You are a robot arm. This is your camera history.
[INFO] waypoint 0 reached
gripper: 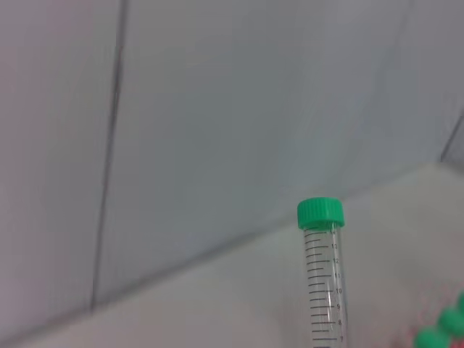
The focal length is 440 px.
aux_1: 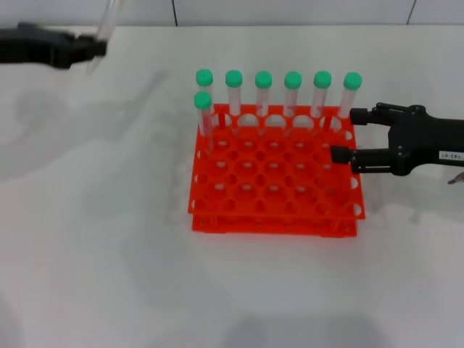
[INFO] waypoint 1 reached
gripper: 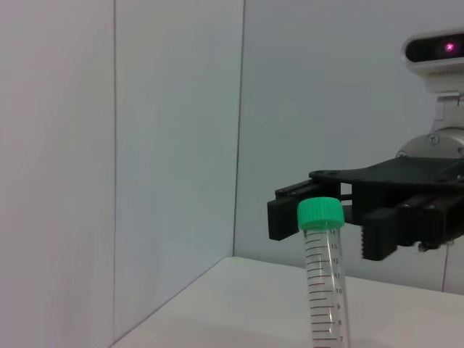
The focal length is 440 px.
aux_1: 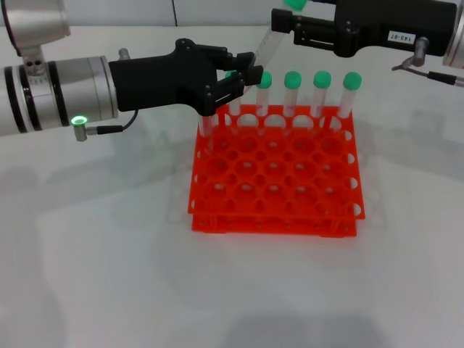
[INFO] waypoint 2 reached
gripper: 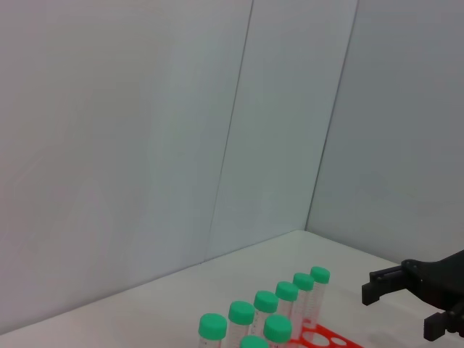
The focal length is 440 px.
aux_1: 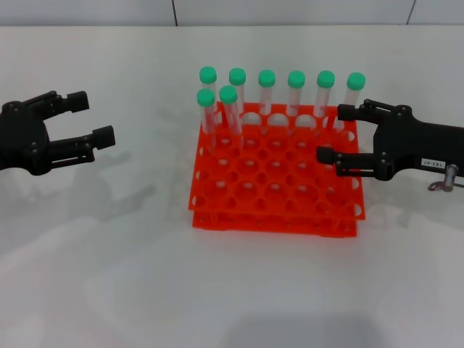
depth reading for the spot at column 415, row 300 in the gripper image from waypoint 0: 0.491 metres
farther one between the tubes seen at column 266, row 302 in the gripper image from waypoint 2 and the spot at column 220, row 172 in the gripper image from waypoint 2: the spot at column 220, row 172 in the gripper image from waypoint 2
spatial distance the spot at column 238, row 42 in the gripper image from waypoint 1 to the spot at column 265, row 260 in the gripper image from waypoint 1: 0.425 metres
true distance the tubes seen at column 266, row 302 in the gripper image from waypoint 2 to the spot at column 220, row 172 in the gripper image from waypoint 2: 0.355 metres
